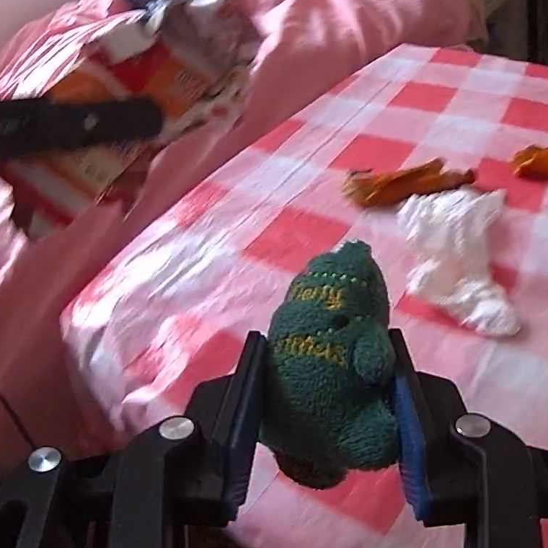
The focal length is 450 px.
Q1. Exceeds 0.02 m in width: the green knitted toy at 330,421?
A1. Yes.

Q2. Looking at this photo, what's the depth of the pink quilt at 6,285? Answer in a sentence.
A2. Seen from the camera, the pink quilt at 6,285 lies at a depth of 27.4 cm.

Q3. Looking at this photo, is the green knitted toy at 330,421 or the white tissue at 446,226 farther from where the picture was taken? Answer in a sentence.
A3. Seen from the camera, of the green knitted toy at 330,421 and the white tissue at 446,226 the further one is the white tissue.

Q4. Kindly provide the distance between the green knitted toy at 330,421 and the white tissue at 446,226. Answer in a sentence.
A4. The segment joining the green knitted toy at 330,421 and the white tissue at 446,226 has a length of 15.7 cm.

